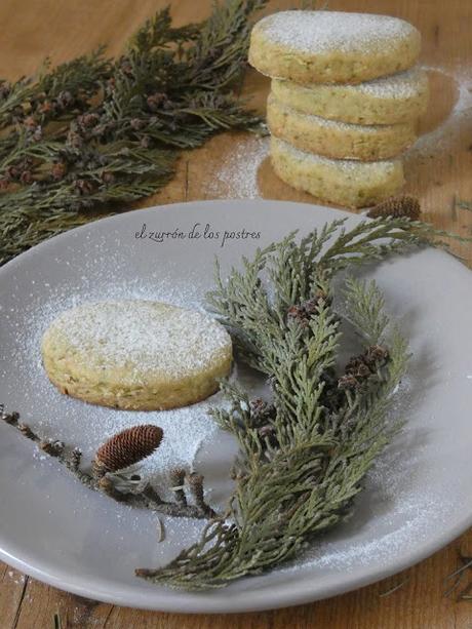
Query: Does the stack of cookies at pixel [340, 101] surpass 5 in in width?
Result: No
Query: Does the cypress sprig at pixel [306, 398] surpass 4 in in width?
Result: No
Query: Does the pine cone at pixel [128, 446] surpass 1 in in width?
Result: No
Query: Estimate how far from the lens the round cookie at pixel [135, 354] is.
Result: Approx. 49.6 cm
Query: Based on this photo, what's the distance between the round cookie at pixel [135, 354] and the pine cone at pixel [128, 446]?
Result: Approx. 5.4 cm
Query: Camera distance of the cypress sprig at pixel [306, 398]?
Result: Approx. 45.8 cm
